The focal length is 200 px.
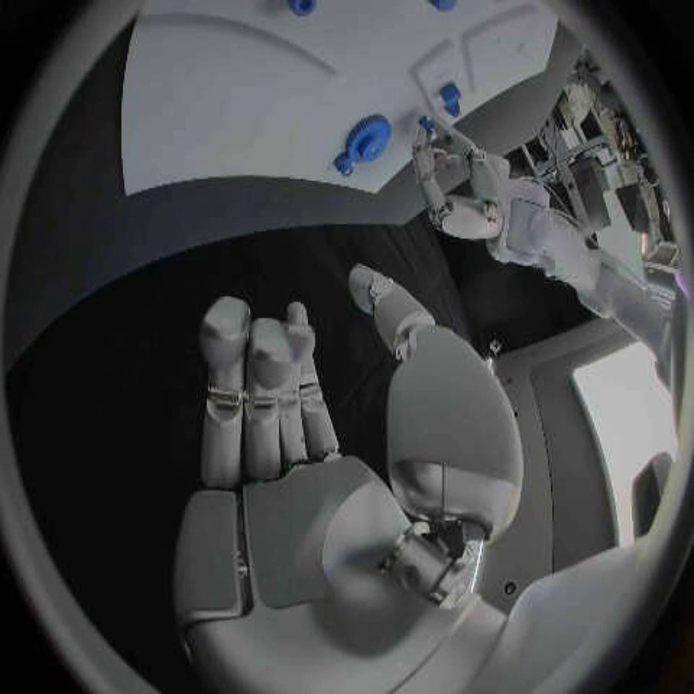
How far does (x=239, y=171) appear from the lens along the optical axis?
0.143m

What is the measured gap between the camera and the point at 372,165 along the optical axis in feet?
0.825

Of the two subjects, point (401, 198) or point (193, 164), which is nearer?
point (193, 164)

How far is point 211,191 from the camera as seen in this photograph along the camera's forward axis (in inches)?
5.58

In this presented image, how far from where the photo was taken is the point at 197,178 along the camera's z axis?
118 millimetres

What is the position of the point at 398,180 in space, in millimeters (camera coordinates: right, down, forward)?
(117, -278, 340)

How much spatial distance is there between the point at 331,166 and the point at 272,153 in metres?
0.093

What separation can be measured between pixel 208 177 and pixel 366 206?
34.2cm

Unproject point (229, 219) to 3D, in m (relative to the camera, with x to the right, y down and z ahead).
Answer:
(-0.137, -0.123, 0.192)

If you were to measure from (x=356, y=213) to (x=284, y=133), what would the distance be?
0.291 m

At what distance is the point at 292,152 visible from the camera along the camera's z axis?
16.1 centimetres

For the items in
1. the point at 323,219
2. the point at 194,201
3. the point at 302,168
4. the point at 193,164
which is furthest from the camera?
the point at 323,219

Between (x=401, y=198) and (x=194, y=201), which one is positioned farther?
(x=401, y=198)

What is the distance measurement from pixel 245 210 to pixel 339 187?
0.151 m

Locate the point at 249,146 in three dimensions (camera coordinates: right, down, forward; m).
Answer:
(-0.082, -0.142, 0.126)

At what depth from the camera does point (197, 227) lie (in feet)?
0.547

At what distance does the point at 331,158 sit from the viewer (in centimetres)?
19.8

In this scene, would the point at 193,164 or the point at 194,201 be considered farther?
the point at 194,201

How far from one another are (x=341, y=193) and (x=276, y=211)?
118 millimetres

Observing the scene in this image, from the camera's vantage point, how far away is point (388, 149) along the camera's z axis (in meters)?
0.228

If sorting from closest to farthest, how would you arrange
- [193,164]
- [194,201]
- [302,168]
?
[193,164]
[194,201]
[302,168]

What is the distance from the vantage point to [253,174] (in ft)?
0.518

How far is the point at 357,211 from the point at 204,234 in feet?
1.054
